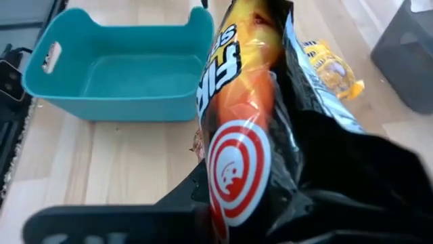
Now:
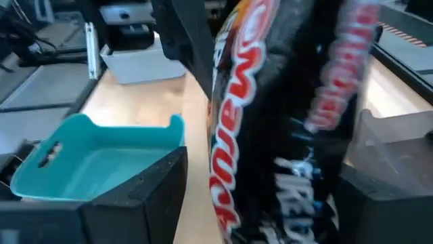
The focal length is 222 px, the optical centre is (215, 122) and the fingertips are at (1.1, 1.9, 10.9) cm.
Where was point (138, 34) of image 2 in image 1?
out of view
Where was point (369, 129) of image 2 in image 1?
[414, 22]
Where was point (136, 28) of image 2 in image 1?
out of view
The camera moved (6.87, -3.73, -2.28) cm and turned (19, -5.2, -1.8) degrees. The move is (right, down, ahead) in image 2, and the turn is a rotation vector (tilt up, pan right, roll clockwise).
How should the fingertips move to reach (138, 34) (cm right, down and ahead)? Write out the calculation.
Same point in image 1: out of view, so can't triangulate
Depth ~ 16.4 cm
Right of the camera = (x - centre x) * depth / focal length = (138 - 215) * 16.4 / 222 = -5.7 cm
Down from the camera = (y - centre y) * depth / focal length = (34 - 122) * 16.4 / 222 = -6.5 cm
From the fingertips = (right, down, depth) - fingertips = (-5.7, -6.5, 16.4) - (1.1, 1.9, 10.9) = (-6.8, -8.4, 5.5) cm
Between the fingers? no
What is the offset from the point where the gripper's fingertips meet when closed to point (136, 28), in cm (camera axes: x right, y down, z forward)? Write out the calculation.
Same point in image 1: out of view, so can't triangulate
Depth ~ 16.3 cm
Right of the camera = (x - centre x) * depth / focal length = (136 - 215) * 16.3 / 222 = -5.8 cm
Down from the camera = (y - centre y) * depth / focal length = (28 - 122) * 16.3 / 222 = -6.9 cm
From the fingertips = (right, down, depth) - fingertips = (-5.8, -6.9, 16.3) - (1.1, 1.9, 10.9) = (-6.9, -8.8, 5.4) cm
Between the fingers? no
